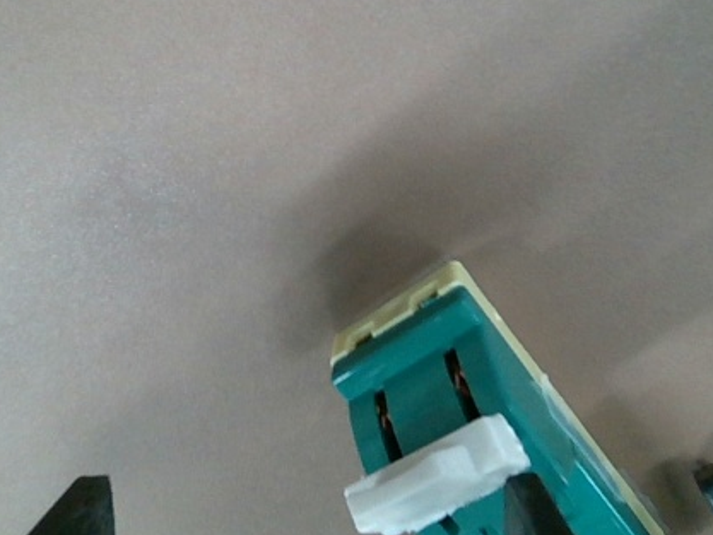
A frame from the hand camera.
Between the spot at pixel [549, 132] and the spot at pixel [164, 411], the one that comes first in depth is the spot at pixel [549, 132].
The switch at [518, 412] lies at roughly 15cm from the camera.
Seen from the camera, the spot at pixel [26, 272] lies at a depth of 20cm.
